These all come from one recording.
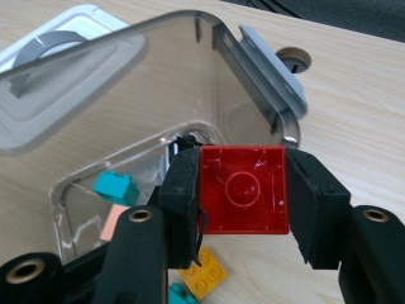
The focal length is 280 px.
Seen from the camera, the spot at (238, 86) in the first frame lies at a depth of 21.5cm.
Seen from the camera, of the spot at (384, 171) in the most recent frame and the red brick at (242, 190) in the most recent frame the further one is the spot at (384, 171) in the most recent frame.
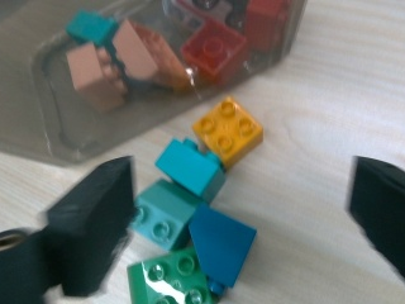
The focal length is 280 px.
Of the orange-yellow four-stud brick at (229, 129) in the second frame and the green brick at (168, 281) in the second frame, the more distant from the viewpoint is the orange-yellow four-stud brick.
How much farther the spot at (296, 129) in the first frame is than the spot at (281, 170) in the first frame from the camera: 6.7cm.
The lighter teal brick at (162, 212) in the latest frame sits 14.5cm from the camera.
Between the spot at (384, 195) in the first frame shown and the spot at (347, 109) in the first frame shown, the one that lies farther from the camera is the spot at (347, 109) in the first frame shown.
